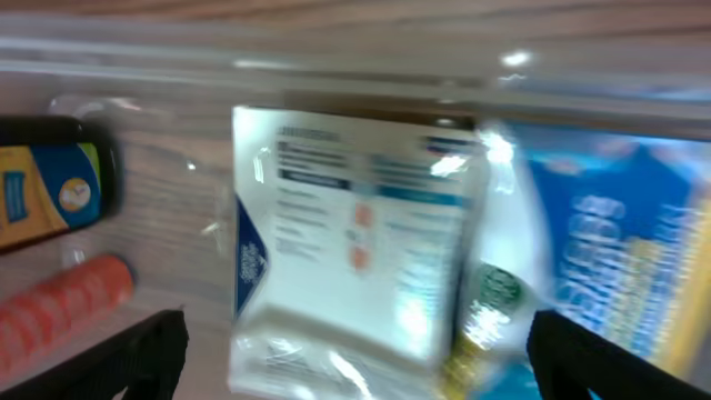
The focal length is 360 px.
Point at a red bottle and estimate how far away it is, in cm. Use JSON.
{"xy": [67, 306], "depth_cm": 15.6}
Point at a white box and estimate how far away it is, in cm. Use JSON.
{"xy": [356, 245], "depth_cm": 12.1}
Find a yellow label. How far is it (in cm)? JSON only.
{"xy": [40, 189], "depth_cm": 14.8}
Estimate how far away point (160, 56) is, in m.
0.162
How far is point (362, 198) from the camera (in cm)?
11.6
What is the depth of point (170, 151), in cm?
17.1
